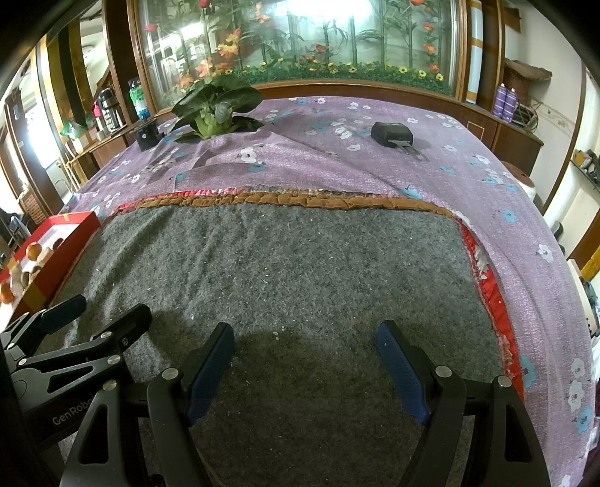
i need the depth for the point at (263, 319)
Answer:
About 127 millimetres
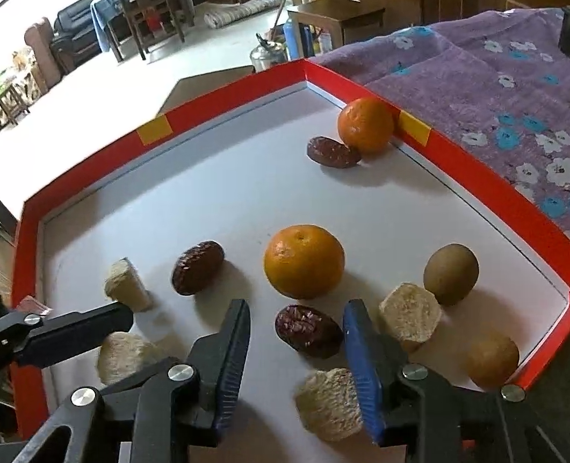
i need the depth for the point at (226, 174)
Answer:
About 210 millimetres
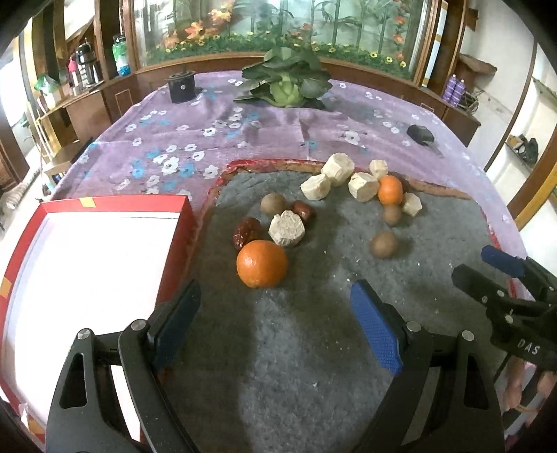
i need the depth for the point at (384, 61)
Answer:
About 900 millimetres
